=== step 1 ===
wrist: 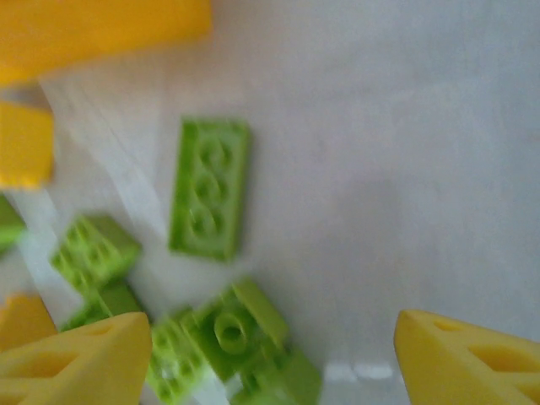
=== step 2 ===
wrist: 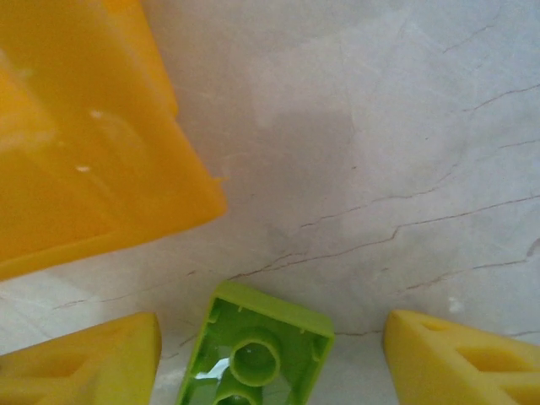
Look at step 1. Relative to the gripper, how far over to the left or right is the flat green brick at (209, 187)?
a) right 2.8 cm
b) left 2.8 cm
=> b
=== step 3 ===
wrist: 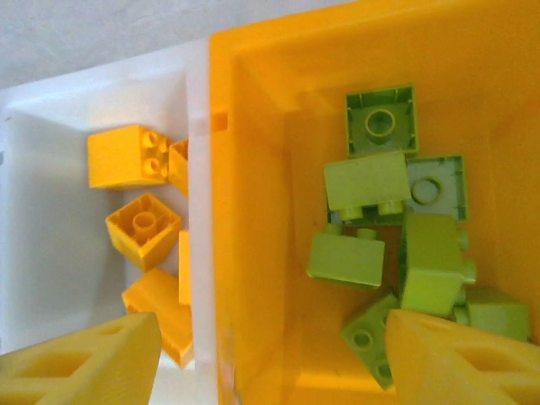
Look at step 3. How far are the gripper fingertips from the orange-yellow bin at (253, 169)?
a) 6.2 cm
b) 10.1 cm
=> a
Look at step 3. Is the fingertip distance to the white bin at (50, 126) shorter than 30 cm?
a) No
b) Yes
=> b
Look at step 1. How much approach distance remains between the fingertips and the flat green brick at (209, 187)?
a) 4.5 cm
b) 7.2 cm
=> b
